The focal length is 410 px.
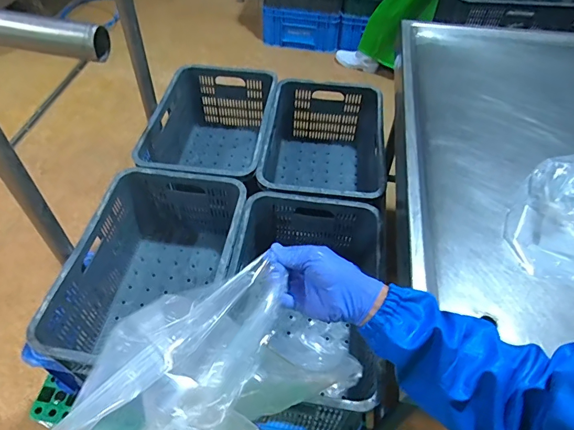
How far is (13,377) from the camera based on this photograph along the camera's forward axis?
1384 mm

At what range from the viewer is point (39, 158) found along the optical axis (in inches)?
83.34

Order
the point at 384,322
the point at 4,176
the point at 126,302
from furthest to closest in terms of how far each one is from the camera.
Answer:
the point at 126,302
the point at 4,176
the point at 384,322

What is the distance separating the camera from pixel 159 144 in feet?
4.48

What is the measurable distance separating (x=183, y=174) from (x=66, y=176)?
125.6 centimetres

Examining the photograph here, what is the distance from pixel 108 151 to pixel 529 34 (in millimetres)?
1905

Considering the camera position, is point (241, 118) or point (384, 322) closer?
point (384, 322)

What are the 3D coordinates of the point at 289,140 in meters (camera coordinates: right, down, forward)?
(0.008, -0.296, 1.623)

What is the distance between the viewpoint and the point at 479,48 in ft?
4.13

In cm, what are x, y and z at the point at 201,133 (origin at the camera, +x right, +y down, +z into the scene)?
(-34.2, -32.1, 161.8)

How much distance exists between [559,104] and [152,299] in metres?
1.24

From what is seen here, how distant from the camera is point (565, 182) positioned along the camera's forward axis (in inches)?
29.53

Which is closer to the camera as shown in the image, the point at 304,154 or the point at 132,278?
the point at 132,278

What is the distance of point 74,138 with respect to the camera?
215.6 centimetres

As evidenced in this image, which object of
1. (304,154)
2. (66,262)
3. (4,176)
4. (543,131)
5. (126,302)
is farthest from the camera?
(304,154)

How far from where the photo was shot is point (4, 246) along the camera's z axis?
1.73m

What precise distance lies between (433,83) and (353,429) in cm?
91.4

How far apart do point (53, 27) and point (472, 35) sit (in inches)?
46.89

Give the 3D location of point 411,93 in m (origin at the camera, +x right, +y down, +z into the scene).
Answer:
(0.321, -0.313, 1.059)

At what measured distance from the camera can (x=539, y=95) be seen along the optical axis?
113.9 centimetres

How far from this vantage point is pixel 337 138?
1.63 metres

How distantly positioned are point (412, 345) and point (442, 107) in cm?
82.6

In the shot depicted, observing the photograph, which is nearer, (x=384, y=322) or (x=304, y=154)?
(x=384, y=322)
